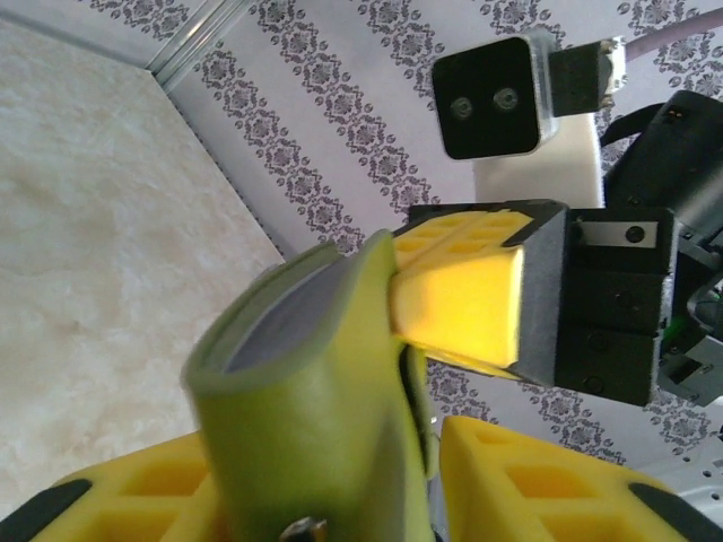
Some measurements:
Operator: quick check: pixel (92,93) or pixel (51,282) closer to cam?
Robot: pixel (51,282)
Operator: What's the camera's distance to pixel (686,207)?
Robot: approx. 19.6 cm
Operator: Can you tell how far pixel (71,460) is from the camera?
Robot: approx. 27.1 cm
Operator: Quick one: depth of pixel (581,363)?
Robot: approx. 15.5 cm
